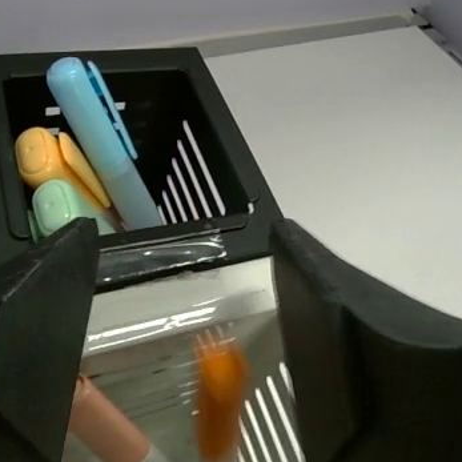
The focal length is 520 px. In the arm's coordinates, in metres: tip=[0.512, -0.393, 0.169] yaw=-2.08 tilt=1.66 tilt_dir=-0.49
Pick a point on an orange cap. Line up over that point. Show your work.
Orange cap: at (223, 373)
Going straight down, the gripper lands at: (168, 266)
Error right in the picture ≈ 0.023 m
Error up in the picture ≈ -0.023 m
Picture right, in the arm's axes = (cos(yaw), sin(yaw)) = (cos(-2.08), sin(-2.08)) = (-0.487, -0.873)
Picture up, in the arm's axes = (-sin(yaw), cos(yaw)) = (0.873, -0.487)
Move = error right × picture right + error up × picture up = 0.023 × (-0.487, -0.873) + (-0.023) × (0.873, -0.487) = (-0.031, -0.009) m
Goal = tip + move = (0.512, -0.393) + (-0.031, -0.009) = (0.481, -0.402) m
Distance to move = √((-0.031)² + (-0.009)²) = 0.032 m
Already lined up (within 0.02 m)? 0.032 ≥ 0.02, so no
